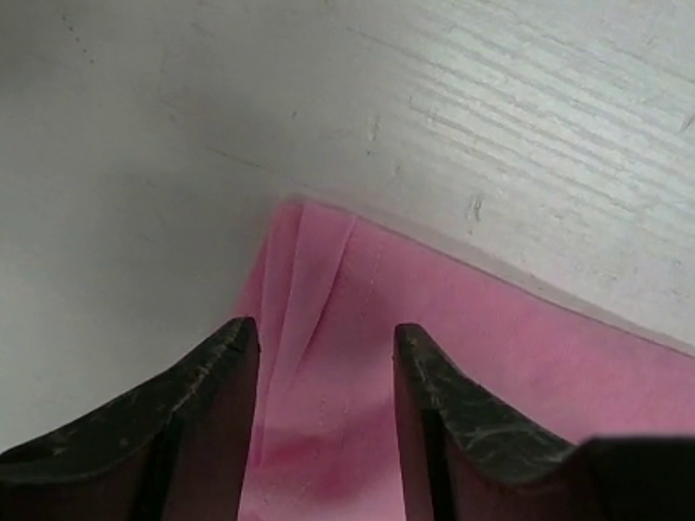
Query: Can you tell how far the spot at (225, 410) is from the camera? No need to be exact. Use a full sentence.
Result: The camera is separated from the spot at (225, 410) by 115 millimeters.
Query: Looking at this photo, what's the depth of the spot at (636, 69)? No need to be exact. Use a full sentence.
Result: From the lens, the spot at (636, 69) is about 159 millimeters away.
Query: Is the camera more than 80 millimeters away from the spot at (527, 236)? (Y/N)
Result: Y.
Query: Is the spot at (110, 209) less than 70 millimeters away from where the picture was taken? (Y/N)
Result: N.
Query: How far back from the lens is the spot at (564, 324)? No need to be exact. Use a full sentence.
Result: From the viewpoint of this photo, the spot at (564, 324) is 175 millimeters away.
